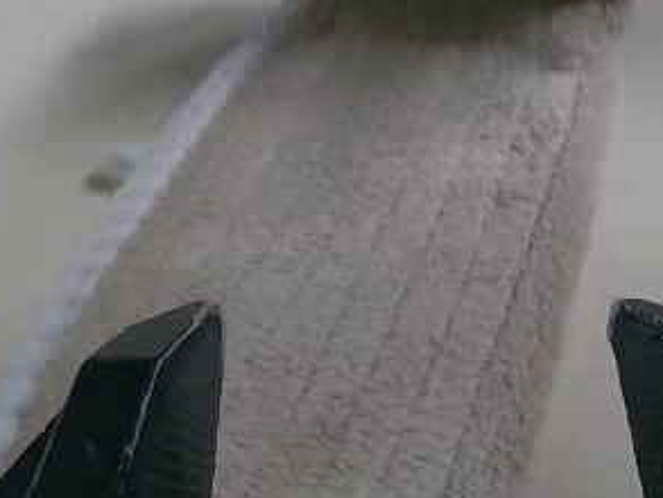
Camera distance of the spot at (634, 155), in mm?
The spot at (634, 155) sits about 244 millimetres away.
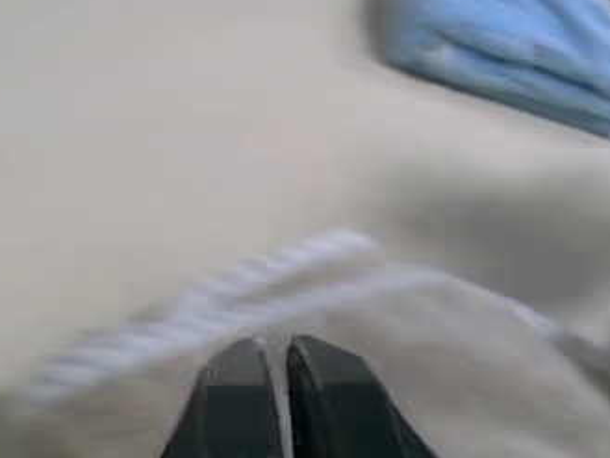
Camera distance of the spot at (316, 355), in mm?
The spot at (316, 355) sits about 85 millimetres away.
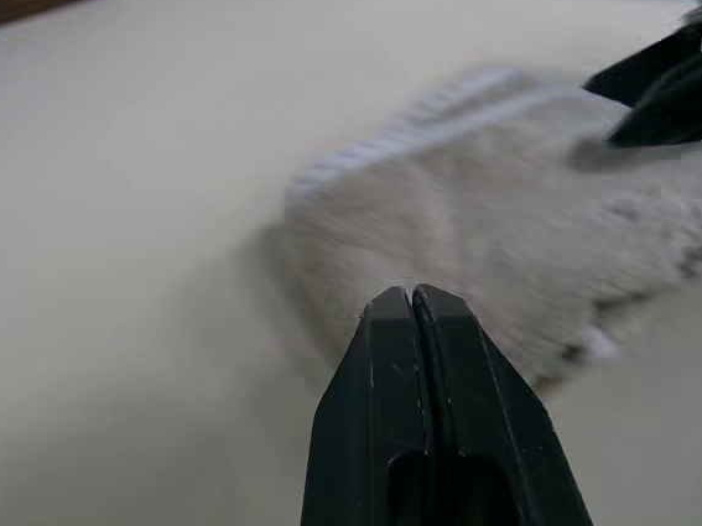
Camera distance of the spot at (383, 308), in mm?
The spot at (383, 308) sits about 83 millimetres away.
